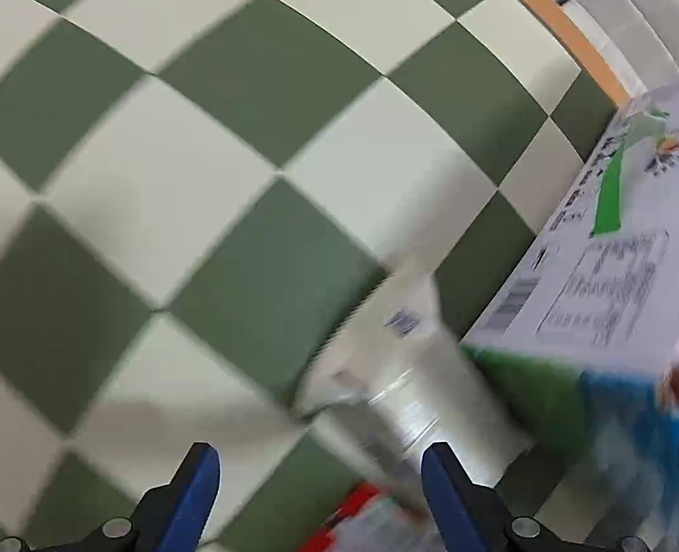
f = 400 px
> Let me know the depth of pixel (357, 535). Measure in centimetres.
about 15.4 centimeters
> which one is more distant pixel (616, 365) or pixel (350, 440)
pixel (350, 440)
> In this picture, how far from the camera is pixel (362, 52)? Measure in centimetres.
about 16.2 centimeters
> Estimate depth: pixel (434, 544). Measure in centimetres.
about 16.0 centimeters
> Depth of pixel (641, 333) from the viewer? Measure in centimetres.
about 9.0 centimeters
